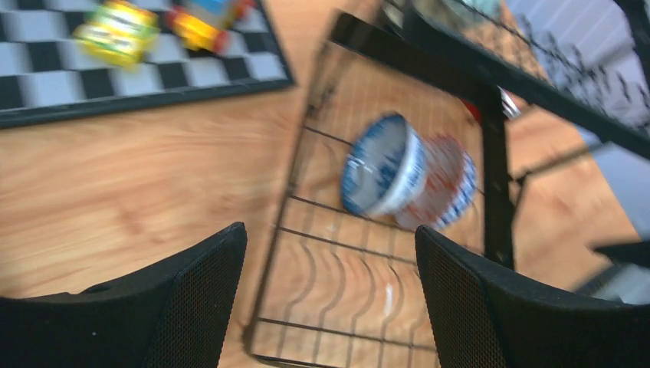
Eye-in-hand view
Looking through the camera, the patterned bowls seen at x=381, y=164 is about 407 millimetres away.
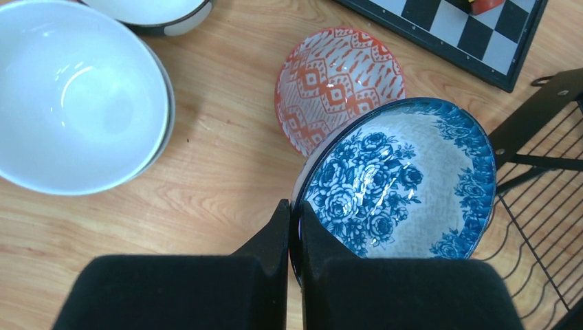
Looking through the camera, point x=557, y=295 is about 406 millimetres away.
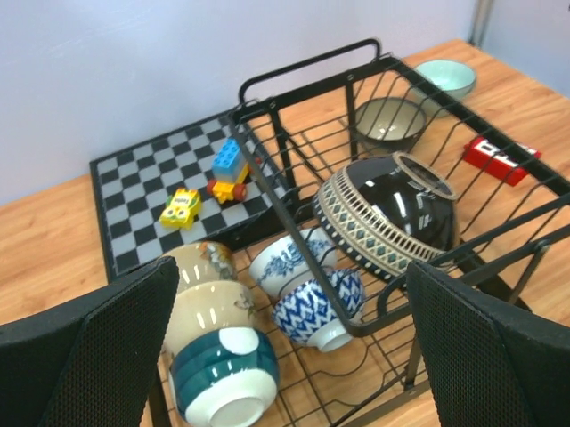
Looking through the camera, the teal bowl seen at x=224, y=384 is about 355 millimetres away.
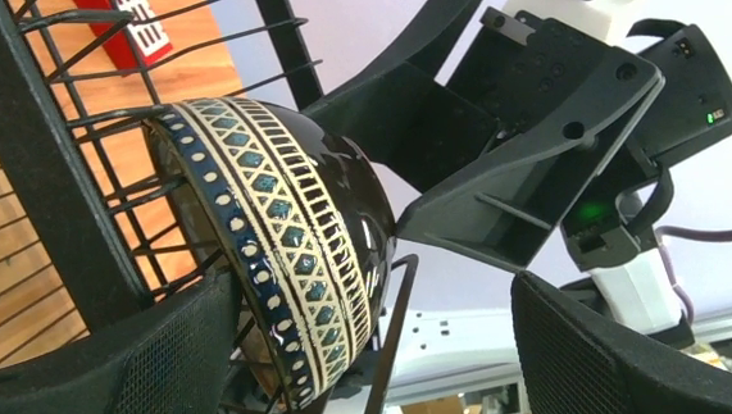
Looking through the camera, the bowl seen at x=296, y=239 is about 146 millimetres away.
